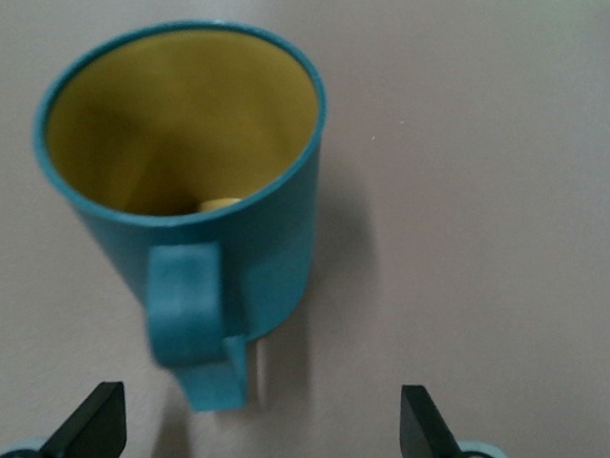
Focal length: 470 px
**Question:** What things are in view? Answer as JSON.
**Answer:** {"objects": ["mug", "gripper fingers", "flat surface"]}

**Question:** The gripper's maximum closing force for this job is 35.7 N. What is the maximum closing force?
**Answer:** The maximum closing force is 35.7 N.

**Question:** Say the depth of the cup located at (195, 187). (in metres)
**Answer:** 0.206

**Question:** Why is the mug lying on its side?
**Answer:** The mug isn't on its side; it is standing upright.

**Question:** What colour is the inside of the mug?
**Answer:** Yellow

